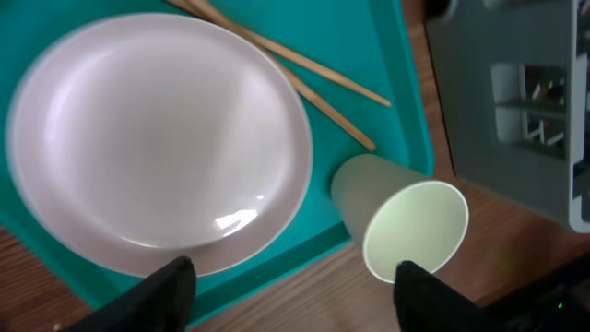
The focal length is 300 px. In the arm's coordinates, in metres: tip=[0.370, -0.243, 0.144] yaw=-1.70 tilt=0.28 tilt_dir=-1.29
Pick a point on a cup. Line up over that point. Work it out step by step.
Cup: at (404, 210)
Spot straight below the gripper: (247, 148)
Offset right in the image ≈ 0.106 m
Offset up in the image ≈ -0.039 m
Image right, in the arm's axes = (cos(yaw), sin(yaw)) = (cos(-1.70), sin(-1.70)) = (-0.129, -0.992)
Image up, in the arm's axes = (-sin(yaw), cos(yaw)) = (0.992, -0.129)
Move = offset right × image right + offset up × image up = 0.106 × (-0.129, -0.992) + (-0.039) × (0.992, -0.129) = (-0.052, -0.100) m
Target = tip + move = (0.370, -0.243) + (-0.052, -0.100) = (0.318, -0.343) m
Distance to move = √((-0.052)² + (-0.100)²) = 0.113 m
Lined up already (within 0.02 m)? 0.113 ≥ 0.02, so no
